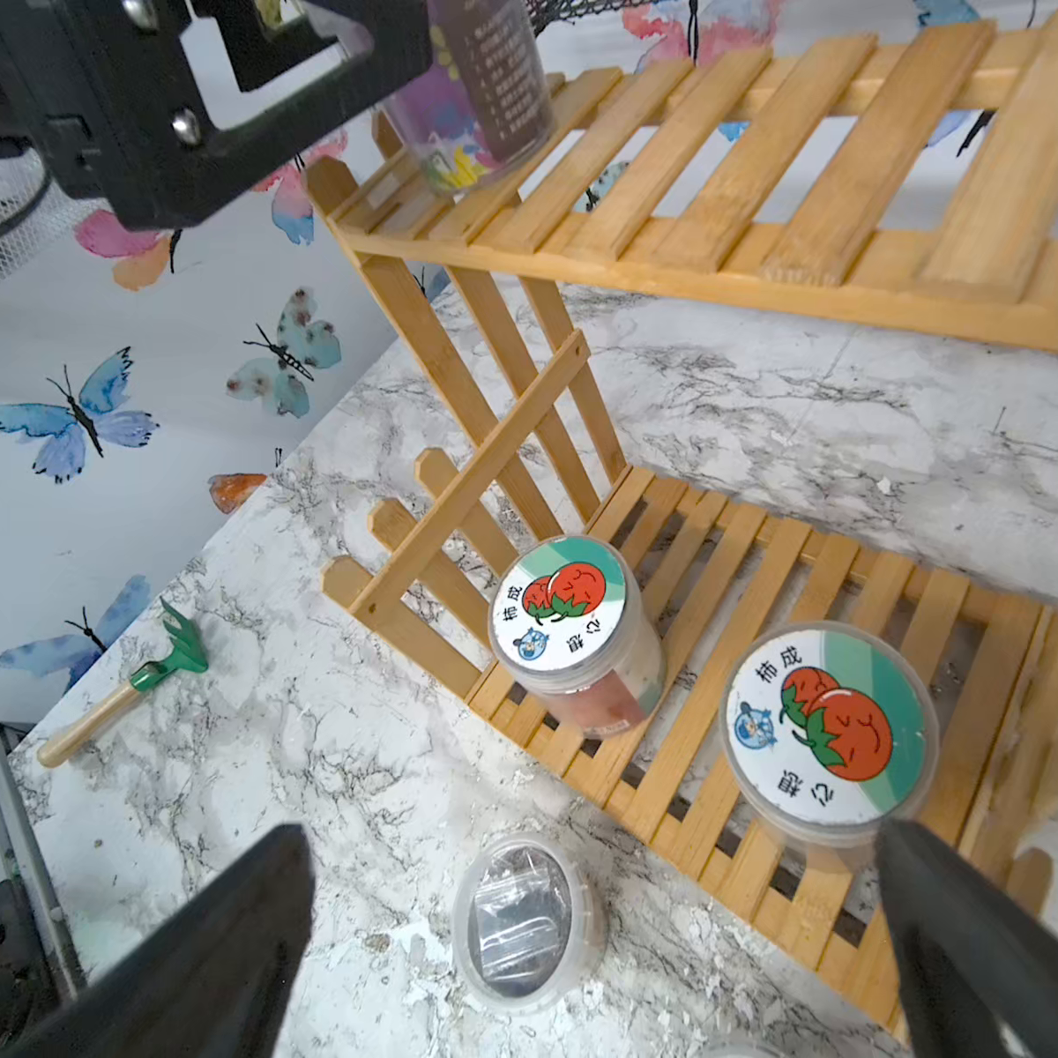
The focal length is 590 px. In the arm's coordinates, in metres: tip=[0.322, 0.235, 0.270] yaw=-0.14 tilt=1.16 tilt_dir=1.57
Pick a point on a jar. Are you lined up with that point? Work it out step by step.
Jar: pixel (572, 637)
Spot straight below the gripper: (752, 979)
Gap right in the image ≈ -0.056 m
Gap up in the image ≈ 0.128 m
Image right, in the arm's axes = (cos(yaw), sin(yaw)) = (cos(-0.14), sin(-0.14)) = (0.990, -0.140)
Image up, in the arm's axes = (-sin(yaw), cos(yaw)) = (0.140, 0.990)
Move = gap right * image right + gap up * image up = -0.056 * (0.990, -0.140) + 0.128 * (0.140, 0.990) = (-0.038, 0.135) m
New position = tip + move = (0.322, 0.235) + (-0.038, 0.135) = (0.284, 0.370) m
Length of the move = sqrt((-0.038)^2 + 0.135^2) = 0.140 m
Lined up (within 0.02 m)? 0.140 >= 0.02, so no
